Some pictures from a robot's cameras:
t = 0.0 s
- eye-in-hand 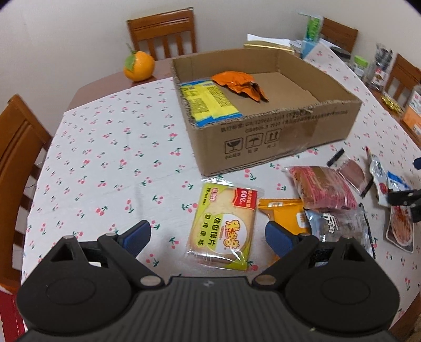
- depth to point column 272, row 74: 38.9 centimeters
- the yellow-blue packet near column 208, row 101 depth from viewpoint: 28.1 centimeters
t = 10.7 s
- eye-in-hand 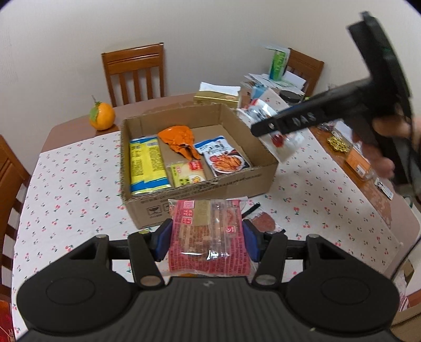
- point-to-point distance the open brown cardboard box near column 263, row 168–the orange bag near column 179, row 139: 19.9 centimeters
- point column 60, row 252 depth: 25.0 centimeters
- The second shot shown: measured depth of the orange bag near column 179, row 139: 41.6 centimeters
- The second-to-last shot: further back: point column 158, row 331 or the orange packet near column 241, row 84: the orange packet near column 241, row 84
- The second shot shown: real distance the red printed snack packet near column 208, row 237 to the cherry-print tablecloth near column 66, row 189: 37.3 centimeters
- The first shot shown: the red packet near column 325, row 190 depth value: 16.4 centimeters
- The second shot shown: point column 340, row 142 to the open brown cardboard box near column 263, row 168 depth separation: 20.5 centimeters
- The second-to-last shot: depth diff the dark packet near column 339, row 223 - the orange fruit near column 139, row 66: -24.6 centimeters
